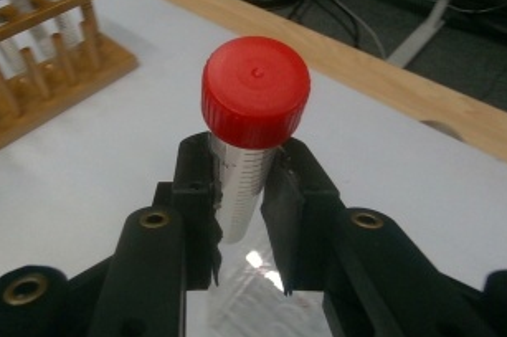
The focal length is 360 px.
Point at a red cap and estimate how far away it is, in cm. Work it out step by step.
Pixel: (256, 75)
Opposite edges: (255, 37), (255, 147)
Apparent size = 147 - 37 = 110 px
Real size: about 2.0 cm
Depth = focal length * real size / apparent size = 360 * 2.0 / 110 = 6.5 cm
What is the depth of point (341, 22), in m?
1.554
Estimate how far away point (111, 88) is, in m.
0.381
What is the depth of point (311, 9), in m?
1.628
